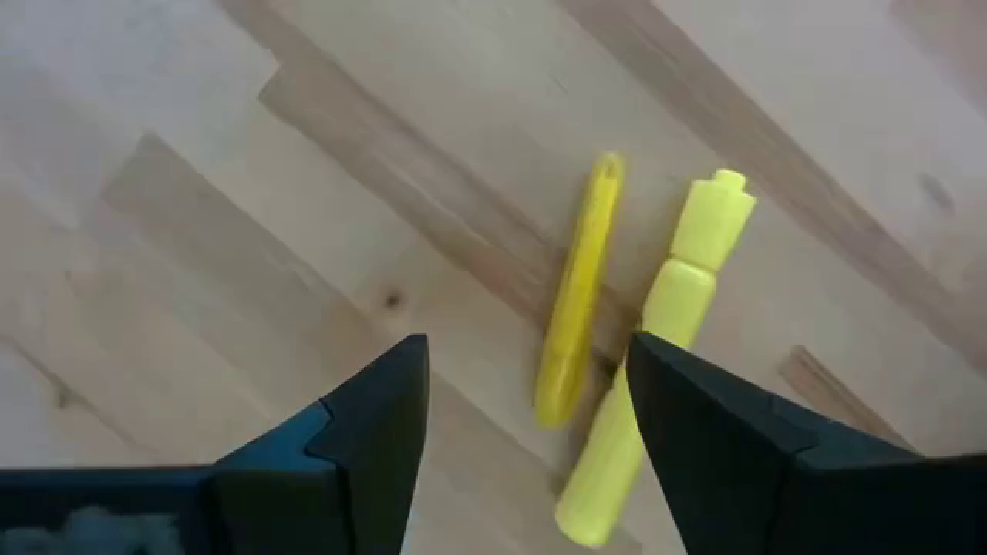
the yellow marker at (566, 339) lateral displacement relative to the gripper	right by 0.5 inches
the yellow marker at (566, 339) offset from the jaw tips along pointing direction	1.8 inches
